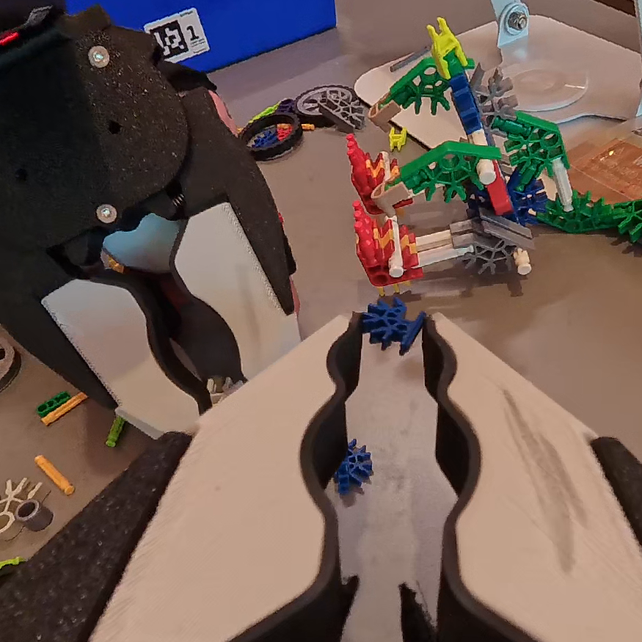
Input: What's the distance to the white stand located at (533, 75) from the camera position?
A: 18.4 centimetres
B: 38.6 centimetres
Output: B
Input: How far apart, point to point, are the spot at (234, 518) and the white stand located at (533, 75)?
A: 78.0 centimetres
B: 38.7 centimetres
Output: B
Input: Can you tell me which is farther away, the spot at (117, 605) or the spot at (156, 329)?
A: the spot at (117, 605)
B: the spot at (156, 329)
Output: B
Input: So which is further, the spot at (234, 518) or the spot at (485, 31)?
A: the spot at (485, 31)
B: the spot at (234, 518)
Output: A
